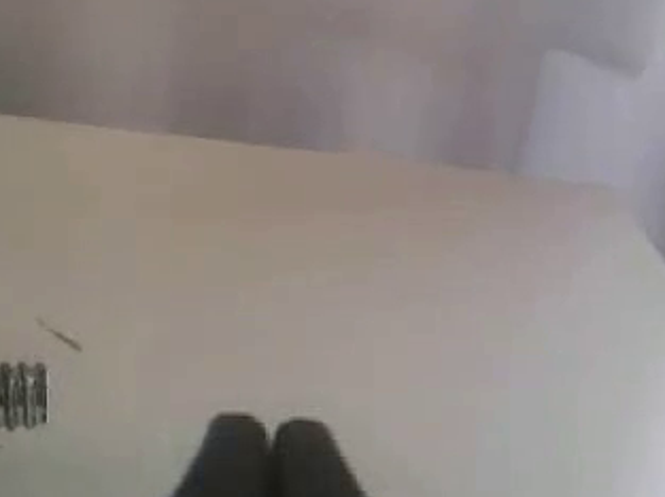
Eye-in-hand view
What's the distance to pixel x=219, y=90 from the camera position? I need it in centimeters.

79 cm

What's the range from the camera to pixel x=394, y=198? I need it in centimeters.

71 cm

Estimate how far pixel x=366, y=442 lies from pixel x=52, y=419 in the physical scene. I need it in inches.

5 in

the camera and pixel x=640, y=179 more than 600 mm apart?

yes

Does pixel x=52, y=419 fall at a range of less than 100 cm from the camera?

yes

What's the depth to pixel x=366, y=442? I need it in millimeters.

463 mm

